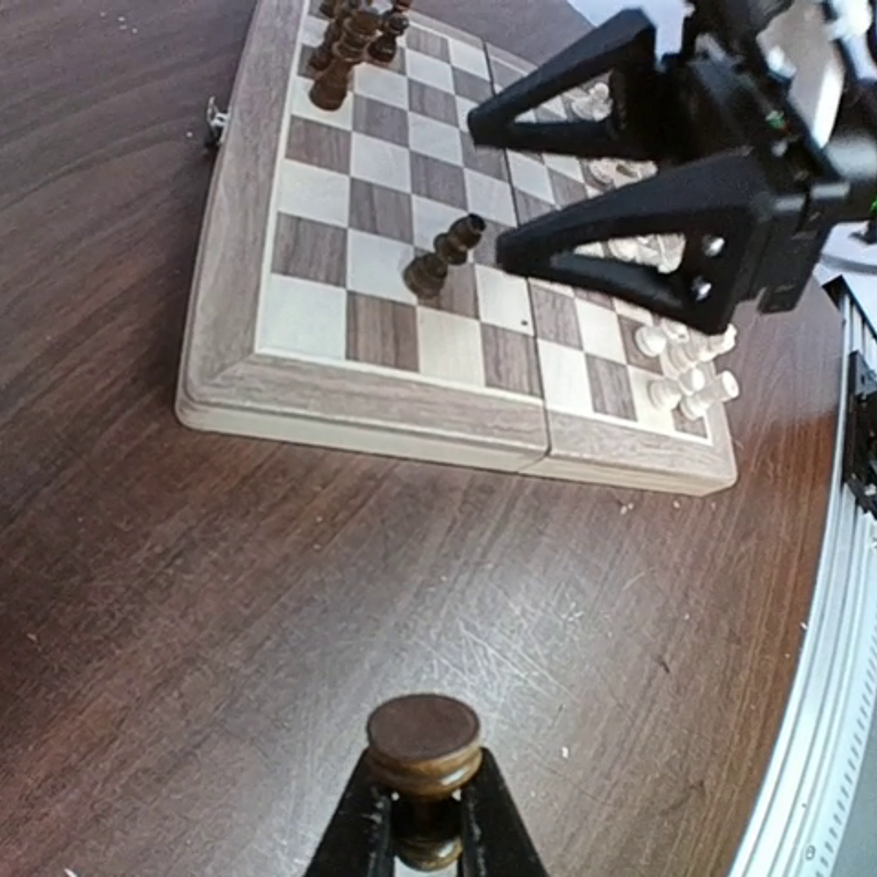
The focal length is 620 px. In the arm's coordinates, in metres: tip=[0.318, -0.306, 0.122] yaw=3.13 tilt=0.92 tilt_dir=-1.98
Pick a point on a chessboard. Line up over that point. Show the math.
Chessboard: at (369, 408)
Going straight down, the gripper lands at: (273, 733)
Error right in the image ≈ 0.021 m
Error up in the image ≈ 0.110 m
Image right, in the arm's axes = (cos(yaw), sin(yaw)) = (cos(3.13), sin(3.13)) = (-1.000, 0.012)
Image up, in the arm's axes = (-sin(yaw), cos(yaw)) = (-0.012, -1.000)
Move = error right × image right + error up × image up = 0.021 × (-1.000, 0.012) + 0.110 × (-0.012, -1.000) = (-0.022, -0.110) m
Goal = tip + move = (0.318, -0.306) + (-0.022, -0.110) = (0.296, -0.416) m
Distance to move = √((-0.022)² + (-0.110)²) = 0.112 m
Lined up already (within 0.02 m)? 0.112 ≥ 0.02, so no
